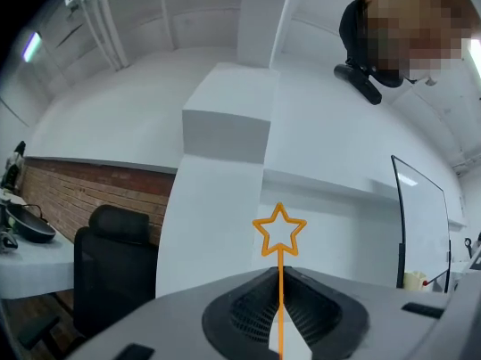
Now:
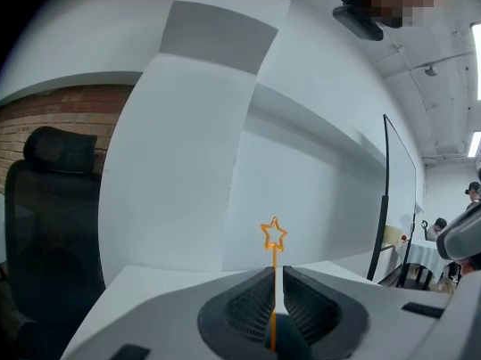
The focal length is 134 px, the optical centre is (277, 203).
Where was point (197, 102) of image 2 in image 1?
[221, 198]
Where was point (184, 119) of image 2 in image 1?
[213, 214]
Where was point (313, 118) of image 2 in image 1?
[320, 183]
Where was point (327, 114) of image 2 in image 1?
[333, 175]
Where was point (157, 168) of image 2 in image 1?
[198, 250]
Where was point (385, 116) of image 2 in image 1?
[392, 156]
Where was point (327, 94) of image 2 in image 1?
[331, 154]
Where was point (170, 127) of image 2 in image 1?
[205, 221]
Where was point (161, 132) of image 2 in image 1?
[199, 224]
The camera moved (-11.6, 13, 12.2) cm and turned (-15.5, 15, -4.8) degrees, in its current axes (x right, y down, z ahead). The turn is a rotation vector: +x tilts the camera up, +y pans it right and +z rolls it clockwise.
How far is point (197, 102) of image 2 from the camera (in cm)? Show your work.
In image 1: (221, 198)
Lens distortion: too large to triangulate
Estimated depth ≈ 31.8 cm
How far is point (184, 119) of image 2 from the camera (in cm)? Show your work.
In image 1: (213, 214)
Lens distortion: too large to triangulate
Estimated depth ≈ 30.8 cm
